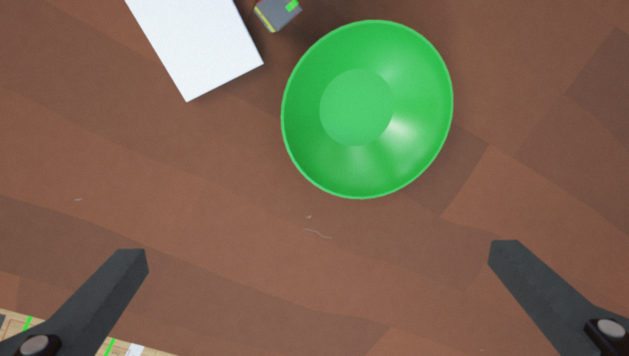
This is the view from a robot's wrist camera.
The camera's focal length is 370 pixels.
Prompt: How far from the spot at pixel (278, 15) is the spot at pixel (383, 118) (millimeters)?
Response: 103

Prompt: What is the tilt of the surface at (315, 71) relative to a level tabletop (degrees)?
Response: 42

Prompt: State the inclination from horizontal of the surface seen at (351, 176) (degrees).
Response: 45

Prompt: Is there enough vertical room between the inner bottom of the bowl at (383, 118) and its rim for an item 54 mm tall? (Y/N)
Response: N

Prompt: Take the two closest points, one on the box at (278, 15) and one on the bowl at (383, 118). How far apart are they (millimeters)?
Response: 17

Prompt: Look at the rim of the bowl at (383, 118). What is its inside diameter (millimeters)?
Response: 98

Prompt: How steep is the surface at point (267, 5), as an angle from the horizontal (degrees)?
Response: 1

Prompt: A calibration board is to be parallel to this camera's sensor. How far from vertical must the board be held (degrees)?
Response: 67

